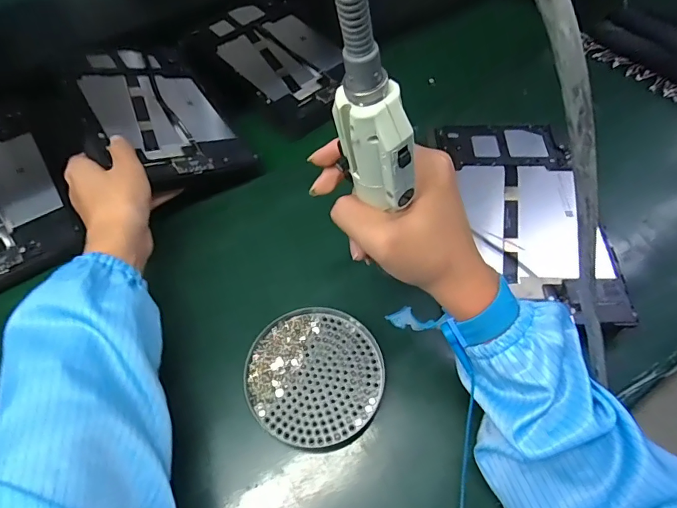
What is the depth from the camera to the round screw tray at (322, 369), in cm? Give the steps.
Edges: (243, 381), (385, 380)
Physical size across the view ≈ 12.1 cm
Size in the image = √((385 - 243)² + (381 - 380)²) = 142 px
Focal length ≈ 450 px
Depth = focal length × physical size / size in the image = 450 × 12.1 / 142 = 38.3 cm
